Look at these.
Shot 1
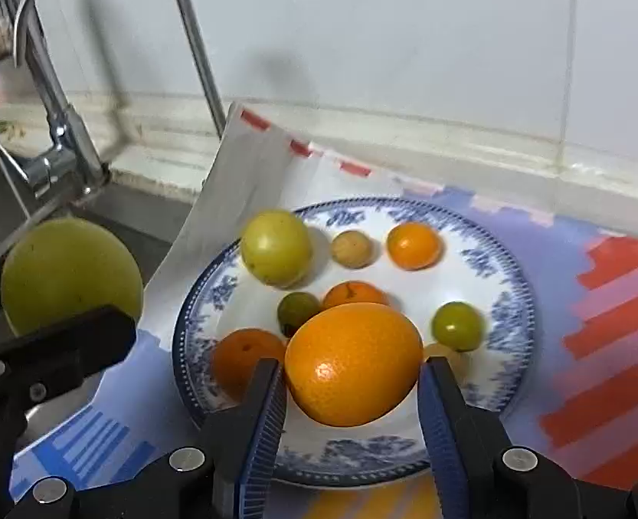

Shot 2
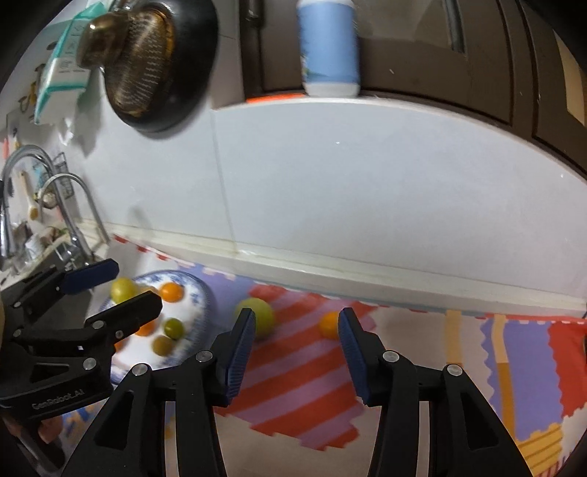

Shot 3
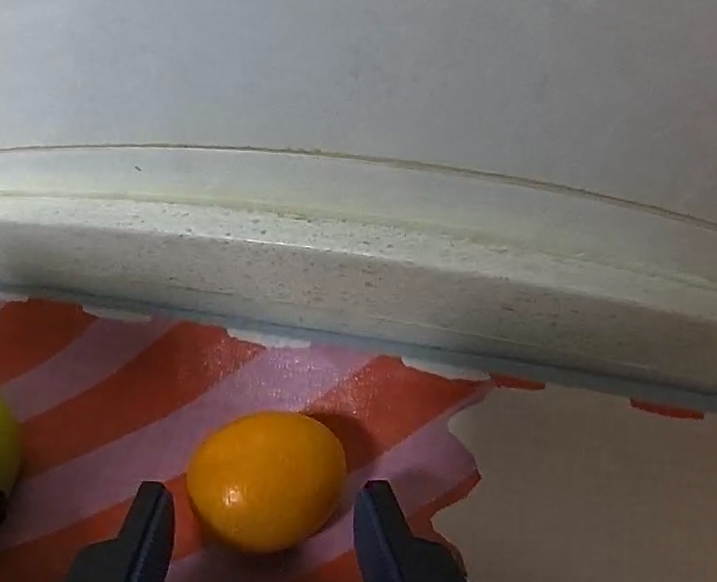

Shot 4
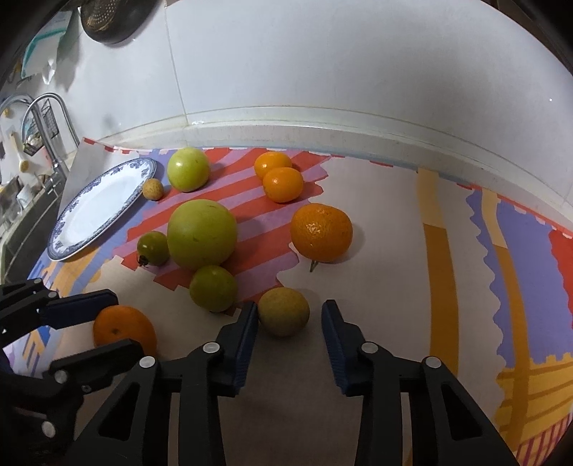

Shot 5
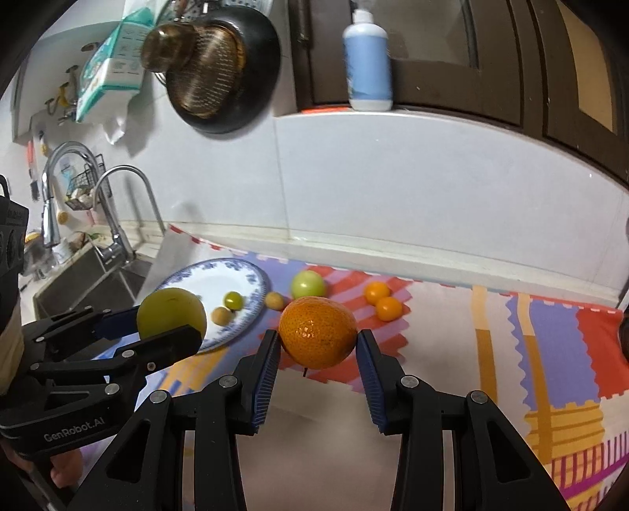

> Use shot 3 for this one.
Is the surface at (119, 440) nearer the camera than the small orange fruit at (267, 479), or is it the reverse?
The small orange fruit at (267, 479).
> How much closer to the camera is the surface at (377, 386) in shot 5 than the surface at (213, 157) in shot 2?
0.170 meters.
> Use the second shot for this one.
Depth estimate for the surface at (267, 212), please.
0.274 meters.
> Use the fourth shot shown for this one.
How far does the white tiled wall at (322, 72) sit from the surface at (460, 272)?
0.225 meters.
